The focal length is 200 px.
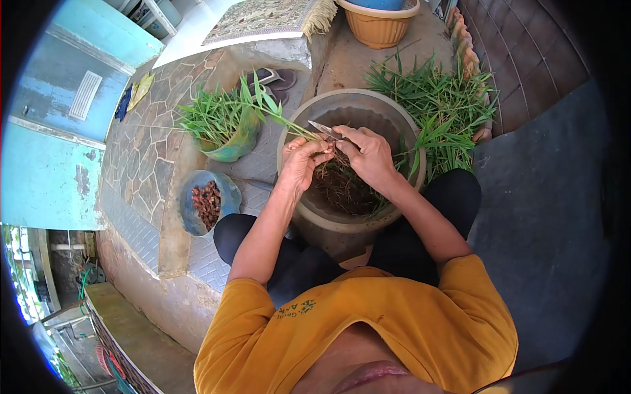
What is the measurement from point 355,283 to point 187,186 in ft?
2.289

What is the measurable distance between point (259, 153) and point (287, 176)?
17.32 inches

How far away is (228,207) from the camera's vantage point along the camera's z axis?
0.607 meters

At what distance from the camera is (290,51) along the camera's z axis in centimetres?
63.1

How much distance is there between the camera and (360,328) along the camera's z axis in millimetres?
199

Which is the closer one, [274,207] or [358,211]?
[274,207]

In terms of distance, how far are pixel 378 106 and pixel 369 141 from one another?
0.948 feet

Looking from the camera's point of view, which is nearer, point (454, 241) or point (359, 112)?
point (454, 241)

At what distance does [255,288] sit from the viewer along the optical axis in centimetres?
31.9

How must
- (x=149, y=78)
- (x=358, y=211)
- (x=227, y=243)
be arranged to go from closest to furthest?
(x=227, y=243)
(x=358, y=211)
(x=149, y=78)

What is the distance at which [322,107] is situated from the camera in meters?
0.561

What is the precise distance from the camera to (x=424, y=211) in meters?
0.300

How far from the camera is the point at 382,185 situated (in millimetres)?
323

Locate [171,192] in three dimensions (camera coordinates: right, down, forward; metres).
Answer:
(-0.523, -0.002, 0.640)

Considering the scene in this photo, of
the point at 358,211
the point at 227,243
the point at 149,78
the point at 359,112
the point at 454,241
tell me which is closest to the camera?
the point at 454,241

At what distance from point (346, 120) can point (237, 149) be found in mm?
379

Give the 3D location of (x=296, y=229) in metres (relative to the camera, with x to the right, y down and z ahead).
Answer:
(-0.046, 0.142, 0.784)

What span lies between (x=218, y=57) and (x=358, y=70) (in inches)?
24.61

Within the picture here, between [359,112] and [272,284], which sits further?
[359,112]

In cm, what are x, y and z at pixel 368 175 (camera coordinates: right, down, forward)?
(9.9, -2.9, 32.6)

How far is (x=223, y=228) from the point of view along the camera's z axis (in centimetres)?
39.5

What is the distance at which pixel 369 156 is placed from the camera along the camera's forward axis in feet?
1.030

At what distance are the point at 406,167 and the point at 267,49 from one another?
2.203 ft
